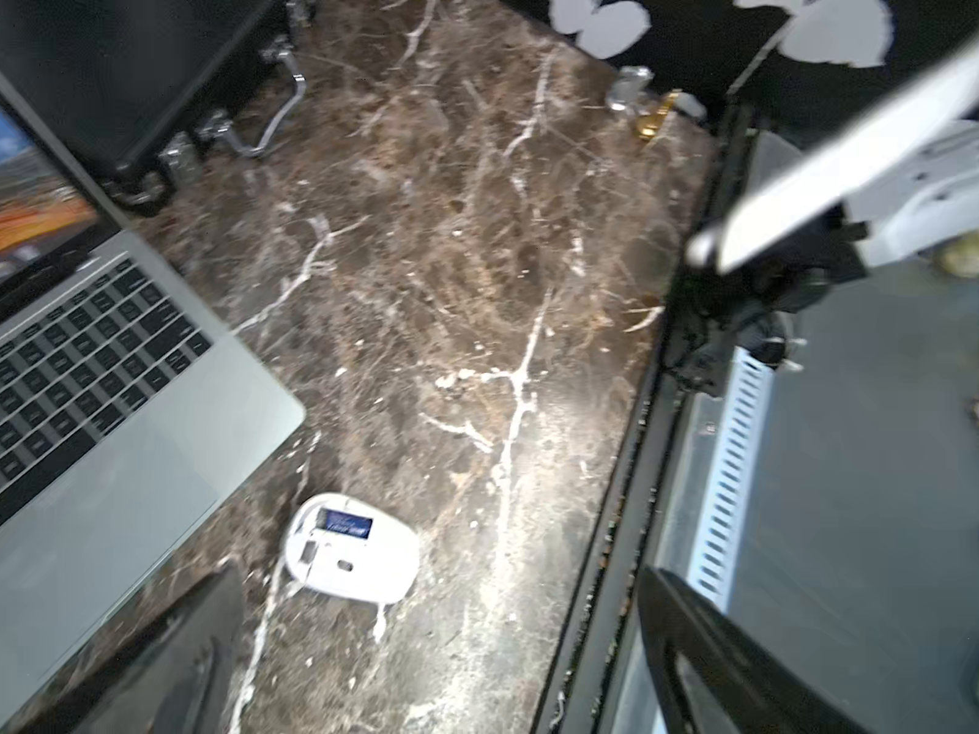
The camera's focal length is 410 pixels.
- If you spun the picture half a turn, which of the white wireless mouse or the laptop would sit higher in the frame?
- the white wireless mouse
- In a horizontally flipped copy of this photo, is the laptop to the right or left of the white wireless mouse?
- right
- If you ran np.fliplr on the photo, which side would the laptop appear on, right or left?
- right
